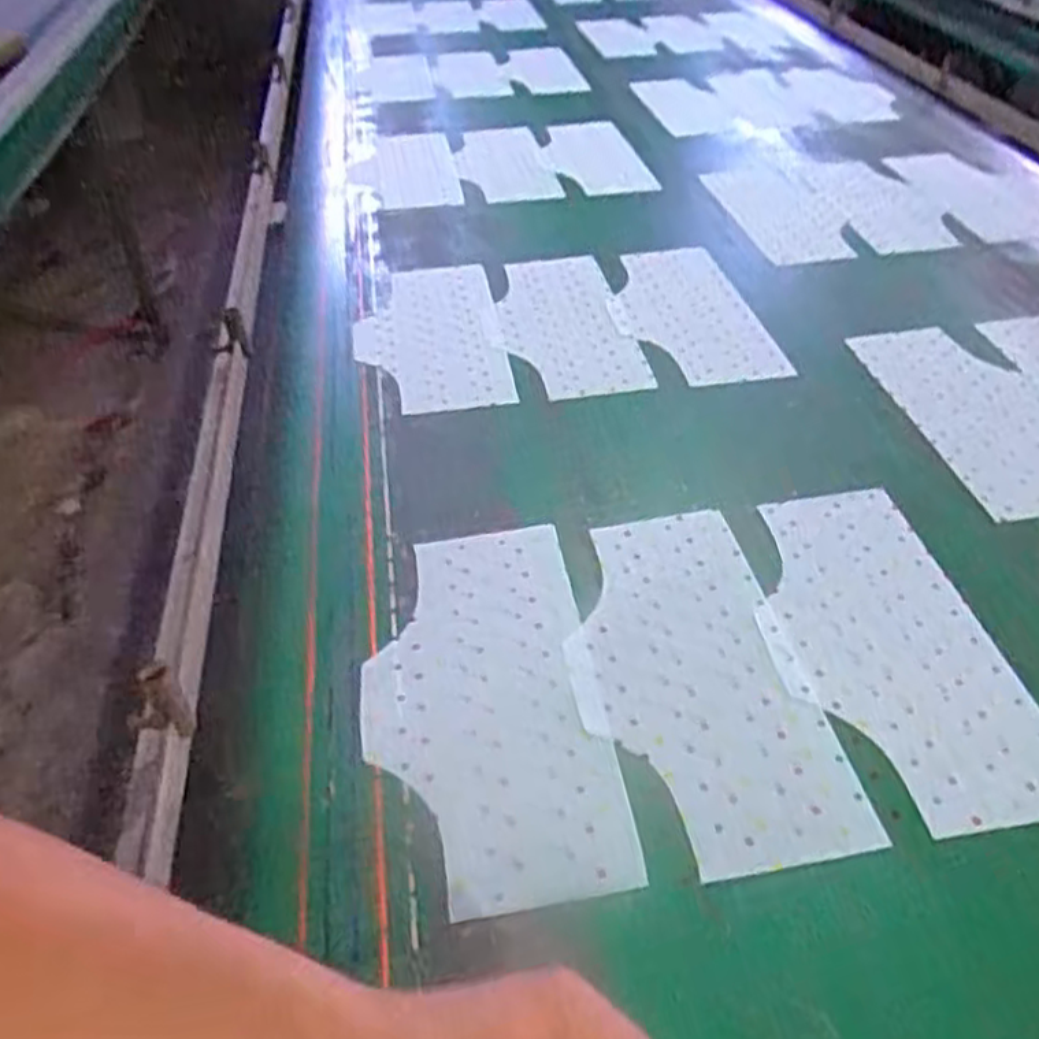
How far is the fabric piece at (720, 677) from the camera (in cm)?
68.8
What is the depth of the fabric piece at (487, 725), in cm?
67.6
